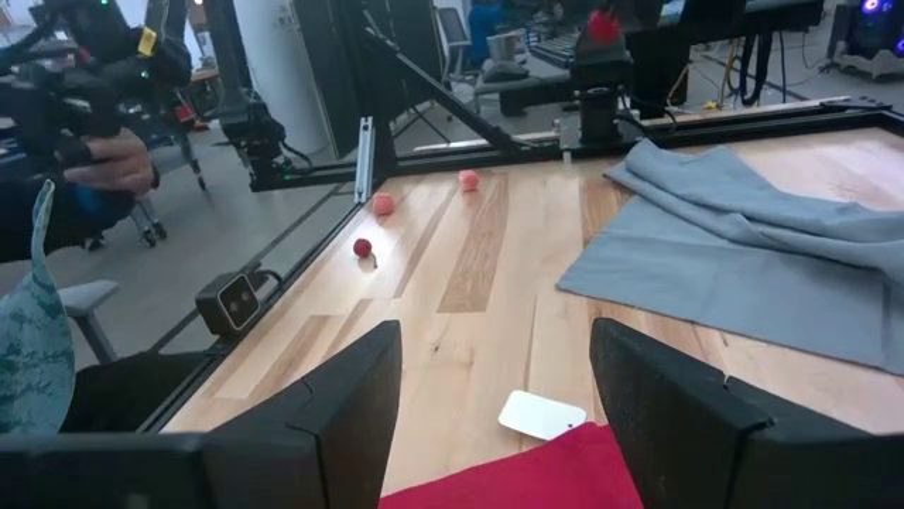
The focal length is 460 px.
Would moving the gripper leftward in the image take it from the small white cube @ (540,414) toward the cherry @ (363,246)?
A. no B. yes
B
Suppose the image is a map with north at the top. Is the cherry @ (363,246) north of the small white cube @ (540,414)?
A. no B. yes
B
A shout from the camera bounces off each object. Which of the cherry @ (363,246) or the small white cube @ (540,414) sends its echo back slower?
A. the small white cube B. the cherry
B
If the small white cube @ (540,414) rolls and bumps the cherry @ (363,246), does the cherry @ (363,246) get pushed right or left as the camera sees it?
A. right B. left
B
